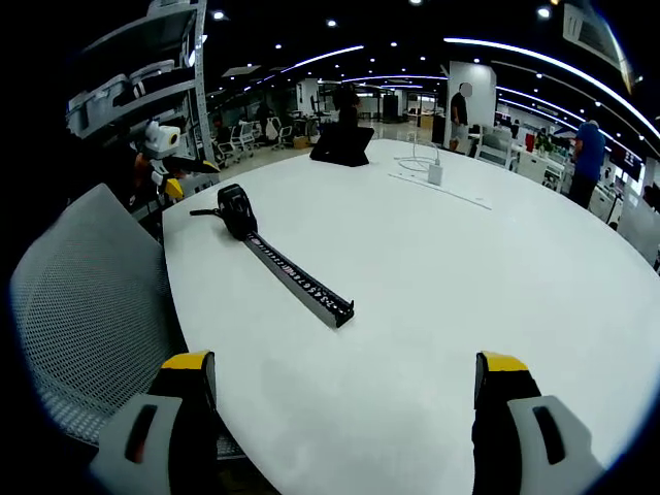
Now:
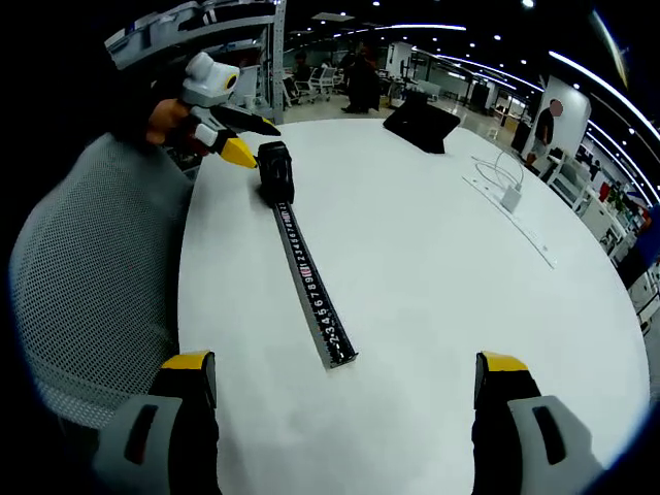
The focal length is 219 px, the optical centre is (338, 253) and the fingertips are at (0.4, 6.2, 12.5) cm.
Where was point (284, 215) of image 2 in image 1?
[254, 241]
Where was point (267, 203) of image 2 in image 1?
[236, 238]
